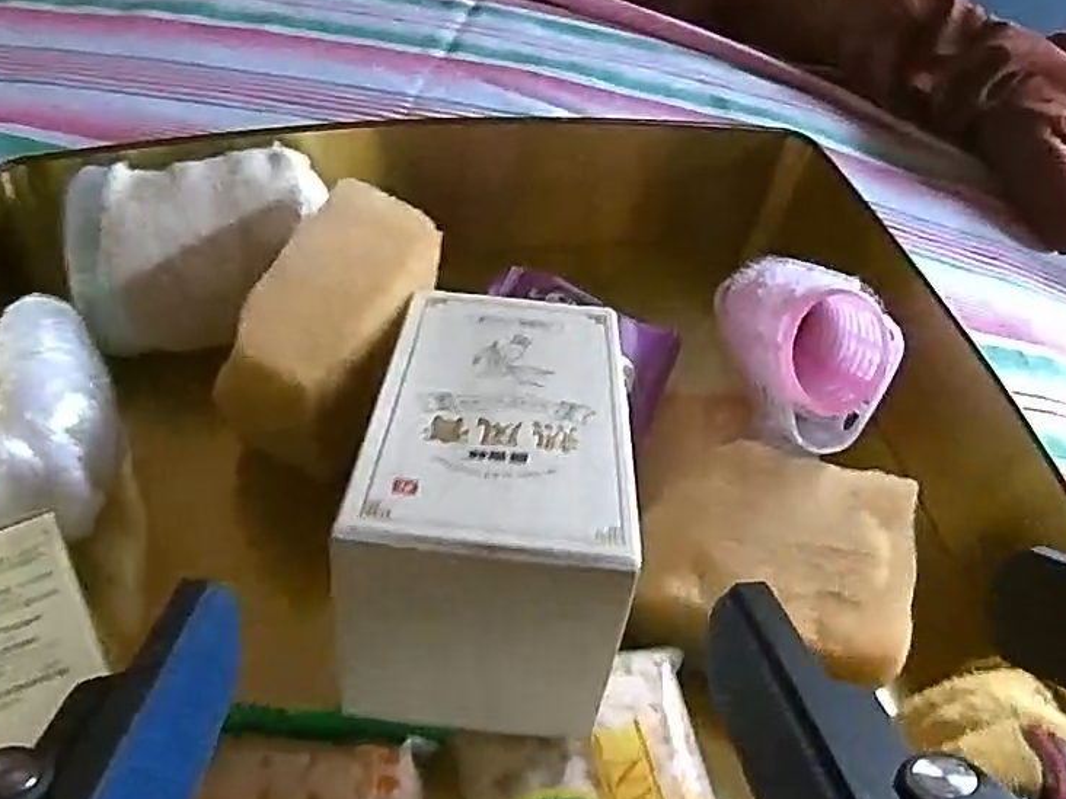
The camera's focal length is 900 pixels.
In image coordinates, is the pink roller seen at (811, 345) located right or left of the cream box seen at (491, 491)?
right
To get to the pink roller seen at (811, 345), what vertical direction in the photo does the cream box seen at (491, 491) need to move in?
up
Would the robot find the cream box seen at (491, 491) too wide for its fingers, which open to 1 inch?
yes
